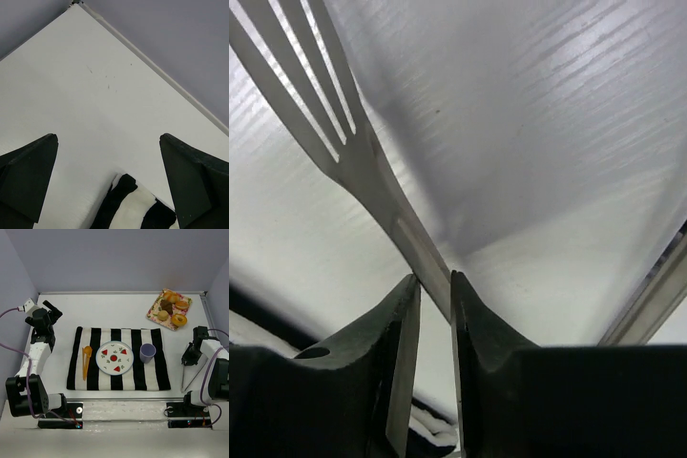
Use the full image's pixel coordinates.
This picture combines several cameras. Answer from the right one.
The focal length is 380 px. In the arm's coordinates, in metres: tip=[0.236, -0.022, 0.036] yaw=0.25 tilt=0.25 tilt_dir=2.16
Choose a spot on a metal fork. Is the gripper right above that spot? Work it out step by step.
Metal fork: at (330, 127)
Spot straight below the gripper: (438, 261)
Offset right in the image ≈ -0.035 m
Offset up in the image ≈ 0.058 m
Image right, in the arm's axes = (cos(yaw), sin(yaw)) = (cos(0.25), sin(0.25)) = (0.969, 0.247)
Image up, in the arm's axes = (-sin(yaw), cos(yaw)) = (-0.247, 0.969)
Move = offset right · image right + offset up · image up = -0.035 · (0.969, 0.247) + 0.058 · (-0.247, 0.969) = (-0.048, 0.048) m
Goal = tip + move = (0.236, -0.022) + (-0.048, 0.048) = (0.188, 0.026) m
Length of the move = √((-0.048)² + 0.048²) = 0.068 m
Lined up (within 0.02 m)? 0.068 ≥ 0.02, so no
